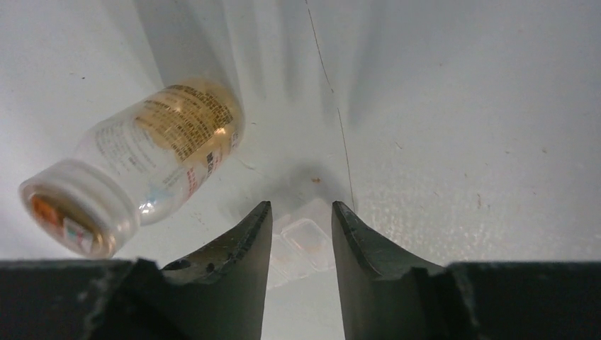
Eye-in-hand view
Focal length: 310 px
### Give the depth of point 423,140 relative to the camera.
Around 14.8 centimeters.

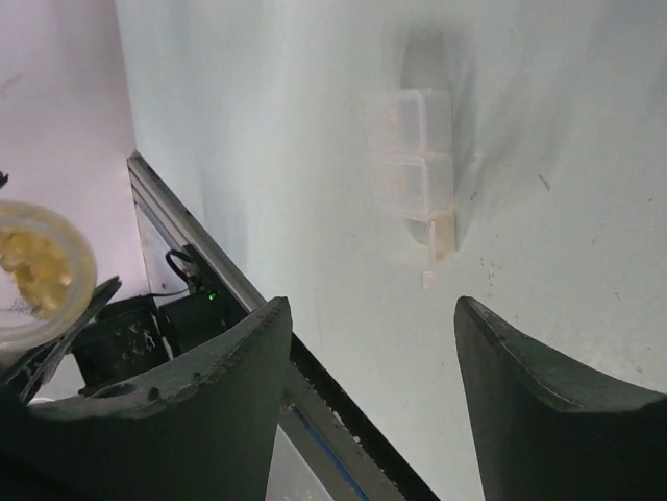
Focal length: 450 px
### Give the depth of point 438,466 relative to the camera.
Around 29.9 centimeters.

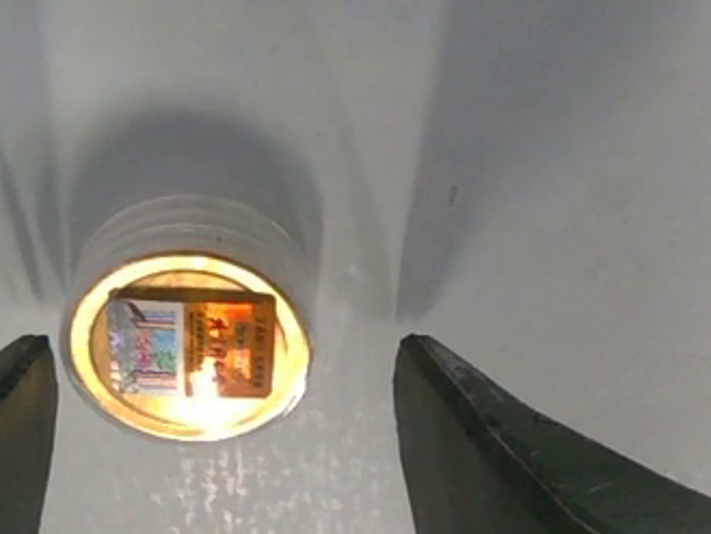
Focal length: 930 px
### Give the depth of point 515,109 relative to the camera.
Around 13.7 centimeters.

